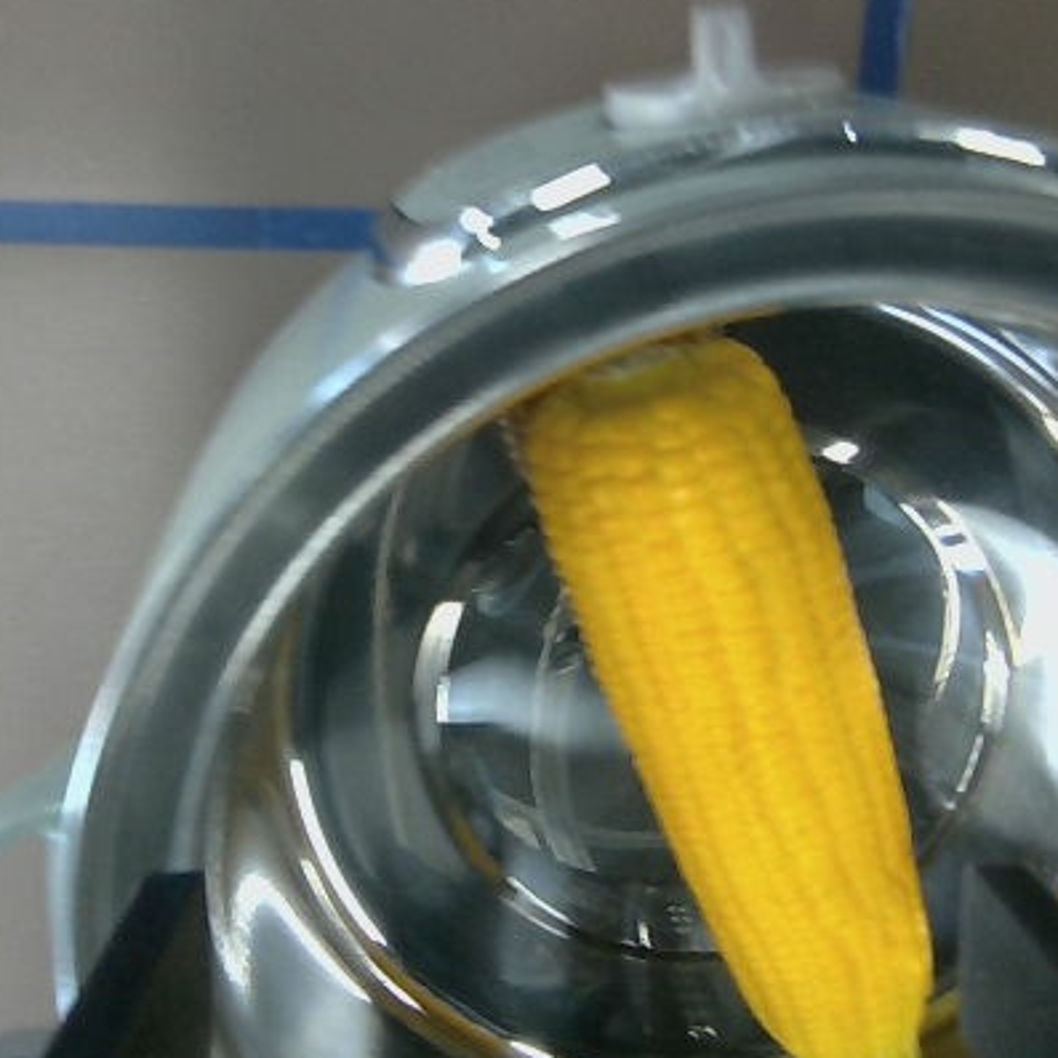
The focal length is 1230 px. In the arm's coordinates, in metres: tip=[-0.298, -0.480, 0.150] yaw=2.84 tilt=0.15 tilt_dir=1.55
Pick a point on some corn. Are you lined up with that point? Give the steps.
Corn: at (680, 505)
Spot straight below the gripper: (517, 606)
Offset right in the image ≈ 0.023 m
Offset up in the image ≈ 0.037 m
Image right, in the arm's axes = (cos(yaw), sin(yaw)) = (cos(2.84), sin(2.84)) = (-0.955, 0.297)
Image up, in the arm's axes = (-sin(yaw), cos(yaw)) = (-0.297, -0.955)
Move = offset right · image right + offset up · image up = 0.023 · (-0.955, 0.297) + 0.037 · (-0.297, -0.955) = (-0.033, -0.029) m
Target = tip + move = (-0.298, -0.480) + (-0.033, -0.029) = (-0.331, -0.509) m
Length of the move = √((-0.033)² + (-0.029)²) = 0.044 m
Lined up (within 0.02 m)? 0.044 ≥ 0.02, so no
